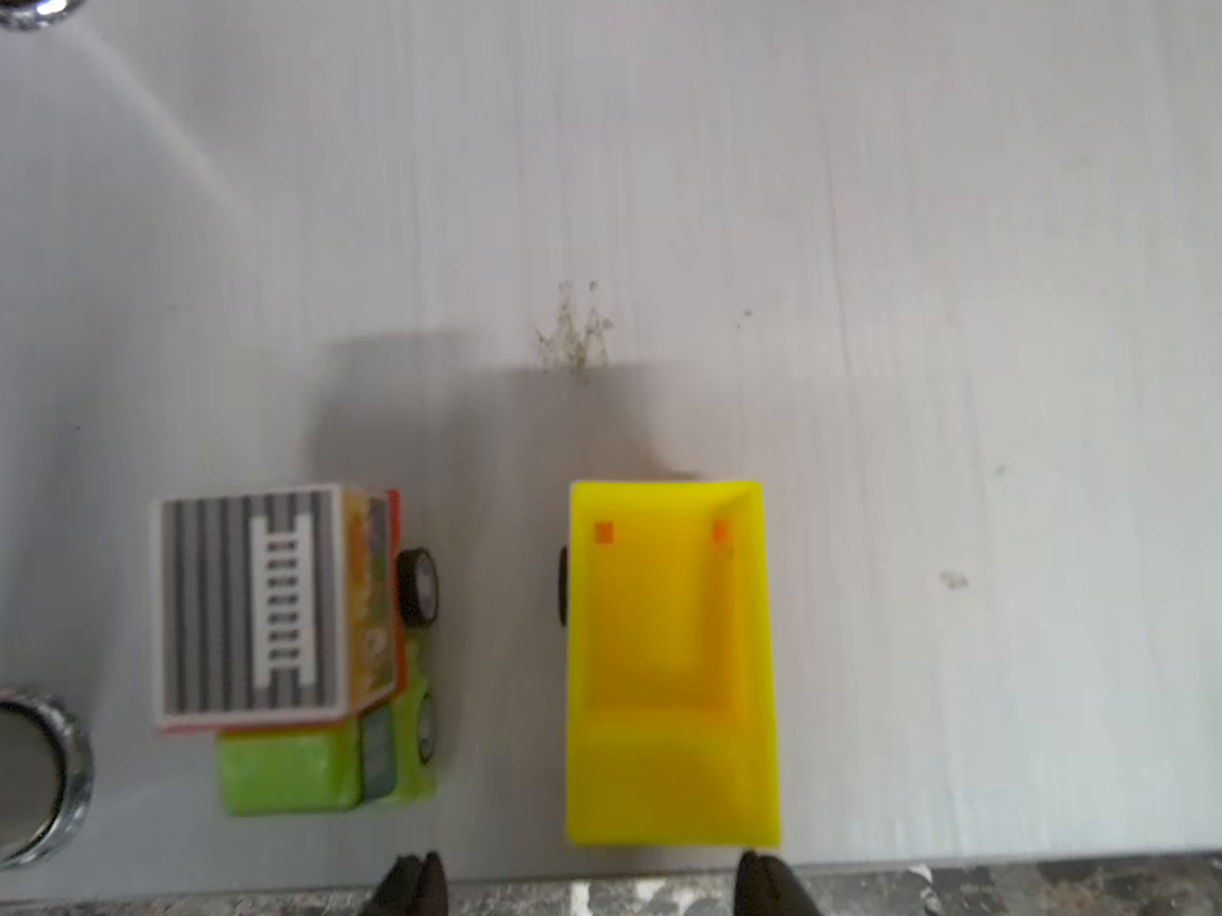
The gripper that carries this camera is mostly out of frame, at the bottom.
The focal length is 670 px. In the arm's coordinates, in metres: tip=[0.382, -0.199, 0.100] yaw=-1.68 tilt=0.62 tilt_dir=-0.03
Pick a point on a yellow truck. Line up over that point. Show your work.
Yellow truck: at (668, 662)
Spot straight below the gripper: (597, 840)
Offset right in the picture ≈ 0.011 m
Offset up in the picture ≈ 0.029 m
Picture right, in the arm's axes = (cos(yaw), sin(yaw)) = (cos(-1.68), sin(-1.68)) = (-0.109, -0.994)
Picture up, in the arm's axes = (-sin(yaw), cos(yaw)) = (0.994, -0.109)
Move = offset right × picture right + offset up × picture up = 0.011 × (-0.109, -0.994) + 0.029 × (0.994, -0.109) = (0.028, -0.014) m
New position = tip + move = (0.382, -0.199) + (0.028, -0.014) = (0.410, -0.213) m
Distance to move = √(0.028² + (-0.014)²) = 0.031 m
Lined up to begin with (within 0.02 m)? 0.031 ≥ 0.02, so no
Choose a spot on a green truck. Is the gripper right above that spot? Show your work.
Green truck: at (293, 641)
Spot straight below the gripper: (597, 840)
Offset right in the picture ≈ -0.038 m
Offset up in the picture ≈ 0.032 m
Picture right, in the arm's axes = (cos(yaw), sin(yaw)) = (cos(-1.68), sin(-1.68)) = (-0.109, -0.994)
Picture up, in the arm's axes = (-sin(yaw), cos(yaw)) = (0.994, -0.109)
Move = offset right × picture right + offset up × picture up = -0.038 × (-0.109, -0.994) + 0.032 × (0.994, -0.109) = (0.036, 0.034) m
New position = tip + move = (0.382, -0.199) + (0.036, 0.034) = (0.418, -0.165) m
Distance to move = √(0.036² + 0.034²) = 0.050 m
Lined up (within 0.02 m)? 0.050 ≥ 0.02, so no
